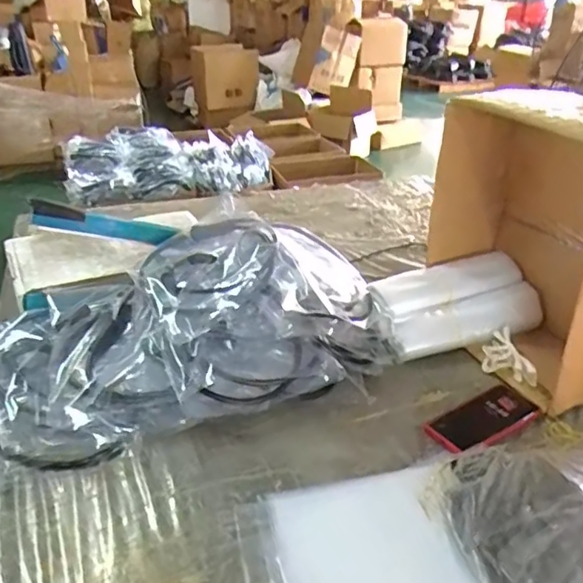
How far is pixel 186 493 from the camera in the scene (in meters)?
0.72

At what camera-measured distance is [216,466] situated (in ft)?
2.46

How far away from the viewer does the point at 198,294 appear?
88.5 cm

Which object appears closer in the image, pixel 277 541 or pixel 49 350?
pixel 277 541

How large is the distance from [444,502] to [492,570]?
0.10 m

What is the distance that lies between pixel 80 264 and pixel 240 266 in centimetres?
39.3

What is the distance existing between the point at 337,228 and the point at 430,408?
2.268 ft

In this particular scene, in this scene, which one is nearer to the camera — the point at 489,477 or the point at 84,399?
the point at 489,477

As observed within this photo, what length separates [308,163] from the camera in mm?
2708

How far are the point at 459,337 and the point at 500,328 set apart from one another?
71mm

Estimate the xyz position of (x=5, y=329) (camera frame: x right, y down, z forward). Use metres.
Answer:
(-0.447, 0.060, 0.910)

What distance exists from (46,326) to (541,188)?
2.943 feet

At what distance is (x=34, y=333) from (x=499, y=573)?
73.3 centimetres

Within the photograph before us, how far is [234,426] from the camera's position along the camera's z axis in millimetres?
823

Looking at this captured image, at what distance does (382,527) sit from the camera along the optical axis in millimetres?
670

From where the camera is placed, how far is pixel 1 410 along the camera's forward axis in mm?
784

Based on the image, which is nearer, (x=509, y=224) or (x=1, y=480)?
(x=1, y=480)

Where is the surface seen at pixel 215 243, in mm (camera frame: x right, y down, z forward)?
(-130, -83, 995)

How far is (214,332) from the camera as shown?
0.85 m

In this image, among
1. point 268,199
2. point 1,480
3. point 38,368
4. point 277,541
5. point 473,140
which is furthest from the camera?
point 268,199

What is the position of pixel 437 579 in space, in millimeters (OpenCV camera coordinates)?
(155, 305, 616)

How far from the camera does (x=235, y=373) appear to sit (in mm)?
836

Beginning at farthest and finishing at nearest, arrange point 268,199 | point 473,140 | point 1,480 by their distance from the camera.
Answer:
point 268,199 → point 473,140 → point 1,480
